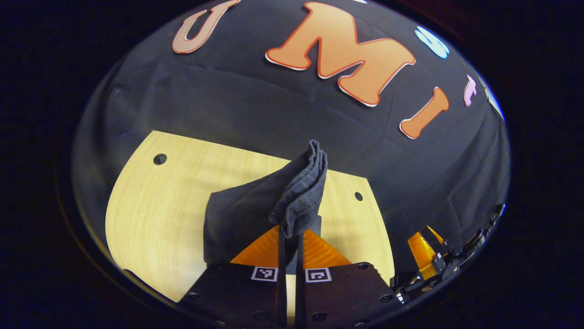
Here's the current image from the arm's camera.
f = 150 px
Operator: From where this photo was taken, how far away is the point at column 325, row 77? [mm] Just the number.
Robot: 295
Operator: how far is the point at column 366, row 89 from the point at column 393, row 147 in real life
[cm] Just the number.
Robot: 26.5
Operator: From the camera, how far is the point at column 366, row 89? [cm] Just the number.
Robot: 30.9
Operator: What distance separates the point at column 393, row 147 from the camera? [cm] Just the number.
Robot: 43.8
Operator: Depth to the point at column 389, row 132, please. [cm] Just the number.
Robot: 39.9
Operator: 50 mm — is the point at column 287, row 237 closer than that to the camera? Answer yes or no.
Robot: no
